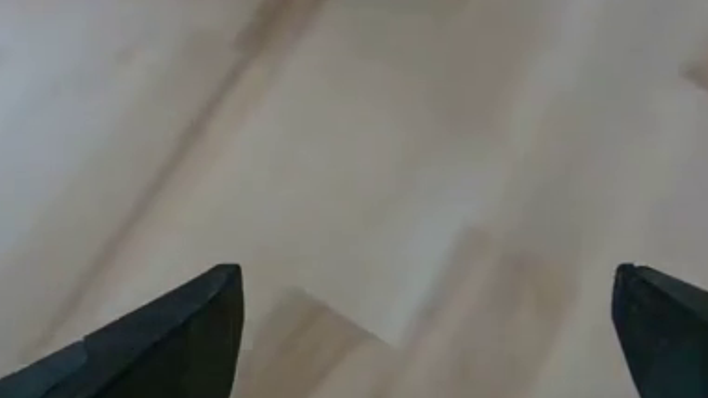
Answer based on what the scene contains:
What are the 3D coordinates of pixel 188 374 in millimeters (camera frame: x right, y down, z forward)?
(-22, 24, 83)

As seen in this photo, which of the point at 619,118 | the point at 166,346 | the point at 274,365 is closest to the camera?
the point at 166,346

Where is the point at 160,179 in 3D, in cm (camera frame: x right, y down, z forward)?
(-6.8, -0.7, 21.6)

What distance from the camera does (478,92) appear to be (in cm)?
22.3

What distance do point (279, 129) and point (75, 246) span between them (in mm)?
81

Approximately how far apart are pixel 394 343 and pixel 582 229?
0.076 metres

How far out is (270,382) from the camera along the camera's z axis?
194 millimetres

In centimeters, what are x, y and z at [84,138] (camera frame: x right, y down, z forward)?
(-9.8, -2.2, 22.1)

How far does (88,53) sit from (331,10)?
0.095 m

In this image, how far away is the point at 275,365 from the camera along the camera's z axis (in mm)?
196

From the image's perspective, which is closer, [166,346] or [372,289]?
[166,346]

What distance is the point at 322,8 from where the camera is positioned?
0.236m

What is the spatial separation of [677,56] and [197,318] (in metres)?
0.215

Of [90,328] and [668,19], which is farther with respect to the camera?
[668,19]

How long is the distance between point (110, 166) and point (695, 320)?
19.4cm

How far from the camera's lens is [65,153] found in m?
0.220

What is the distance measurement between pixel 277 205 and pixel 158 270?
4.5 cm

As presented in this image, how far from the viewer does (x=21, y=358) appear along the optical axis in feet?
0.652

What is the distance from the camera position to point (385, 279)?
203mm

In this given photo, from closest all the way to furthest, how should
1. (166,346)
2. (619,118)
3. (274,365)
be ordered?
(166,346), (274,365), (619,118)

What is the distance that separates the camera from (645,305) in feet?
0.305

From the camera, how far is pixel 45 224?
0.212m
